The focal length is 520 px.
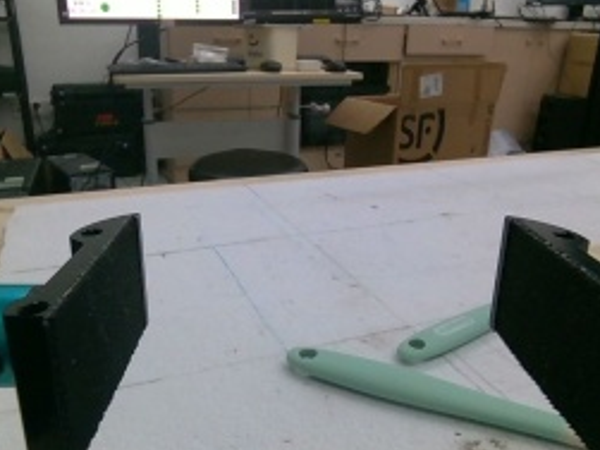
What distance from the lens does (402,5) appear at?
10.717 feet

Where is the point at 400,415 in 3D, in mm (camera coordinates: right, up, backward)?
(38, -72, -199)

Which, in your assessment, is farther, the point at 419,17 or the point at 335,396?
the point at 419,17

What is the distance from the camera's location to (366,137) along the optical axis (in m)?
1.952

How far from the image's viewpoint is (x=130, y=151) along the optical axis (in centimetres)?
266.3

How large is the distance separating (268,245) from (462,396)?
177mm

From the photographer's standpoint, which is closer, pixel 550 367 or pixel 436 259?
pixel 550 367

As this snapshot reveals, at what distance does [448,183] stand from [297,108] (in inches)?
66.44

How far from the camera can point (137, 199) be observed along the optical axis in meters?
0.433

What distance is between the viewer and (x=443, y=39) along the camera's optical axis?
9.798 ft

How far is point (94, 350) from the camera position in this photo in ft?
0.256

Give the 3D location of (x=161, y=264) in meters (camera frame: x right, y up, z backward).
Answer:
(-0.085, -0.024, -0.314)

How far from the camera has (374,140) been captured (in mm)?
1922

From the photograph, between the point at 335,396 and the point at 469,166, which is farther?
the point at 469,166

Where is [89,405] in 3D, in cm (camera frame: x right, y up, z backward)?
(-3.1, -2.7, -7.5)

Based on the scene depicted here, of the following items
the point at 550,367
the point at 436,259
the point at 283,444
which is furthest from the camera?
the point at 436,259

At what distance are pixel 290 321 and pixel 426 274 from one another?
3.91 inches

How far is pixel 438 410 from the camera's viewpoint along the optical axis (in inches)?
7.87

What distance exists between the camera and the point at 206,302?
0.273 m

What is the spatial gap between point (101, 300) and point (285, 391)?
140 millimetres

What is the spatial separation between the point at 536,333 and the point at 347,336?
0.161 metres

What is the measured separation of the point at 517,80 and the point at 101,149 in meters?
2.497

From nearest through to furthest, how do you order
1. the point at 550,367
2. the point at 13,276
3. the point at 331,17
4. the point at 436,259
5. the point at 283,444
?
1. the point at 550,367
2. the point at 283,444
3. the point at 13,276
4. the point at 436,259
5. the point at 331,17
